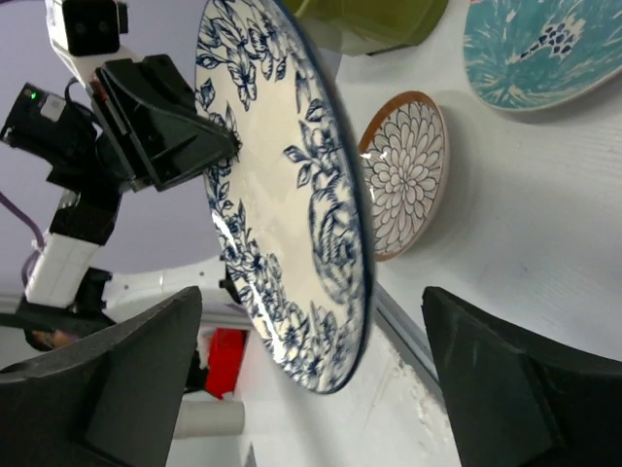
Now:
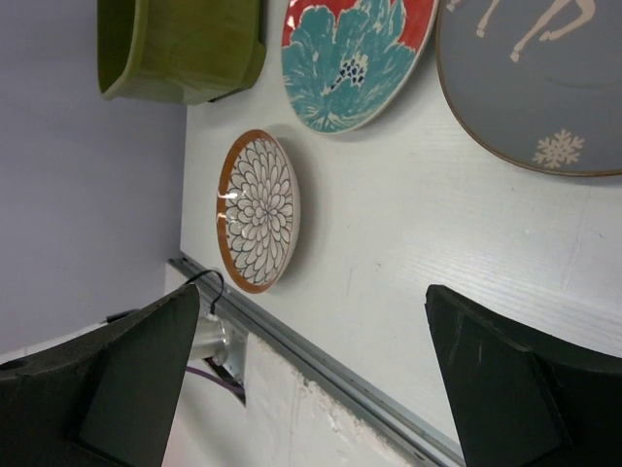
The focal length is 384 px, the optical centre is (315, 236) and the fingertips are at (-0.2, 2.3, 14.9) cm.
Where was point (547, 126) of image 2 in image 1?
out of view
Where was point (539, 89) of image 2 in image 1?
out of view
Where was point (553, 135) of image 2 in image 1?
out of view
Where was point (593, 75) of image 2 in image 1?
out of view
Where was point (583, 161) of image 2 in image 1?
out of view
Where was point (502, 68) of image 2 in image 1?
out of view
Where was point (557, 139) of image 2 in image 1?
out of view
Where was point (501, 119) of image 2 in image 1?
out of view
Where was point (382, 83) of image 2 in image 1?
[598, 57]
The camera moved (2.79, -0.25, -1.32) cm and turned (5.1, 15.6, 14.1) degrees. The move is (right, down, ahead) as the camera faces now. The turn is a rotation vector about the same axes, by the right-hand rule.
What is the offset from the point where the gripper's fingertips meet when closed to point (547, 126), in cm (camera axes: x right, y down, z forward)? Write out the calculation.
In image 1: out of view, so can't triangulate
Depth ≈ 22.5 cm
Right of the camera ≈ 13.8 cm
Down from the camera ≈ -6.5 cm
From the fingertips = (right, down, depth) - fingertips = (13.8, -6.5, 22.5) - (-0.2, 2.3, 14.9) = (14.0, -8.8, 7.6) cm
Would the fingertips close on that exact spot? no
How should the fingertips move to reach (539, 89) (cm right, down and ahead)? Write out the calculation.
In image 1: out of view, so can't triangulate
Depth ≈ 23.3 cm
Right of the camera ≈ 13.8 cm
Down from the camera ≈ -9.0 cm
From the fingertips = (right, down, depth) - fingertips = (13.8, -9.0, 23.3) - (-0.2, 2.3, 14.9) = (14.0, -11.3, 8.4) cm
Would the fingertips close on that exact spot? no
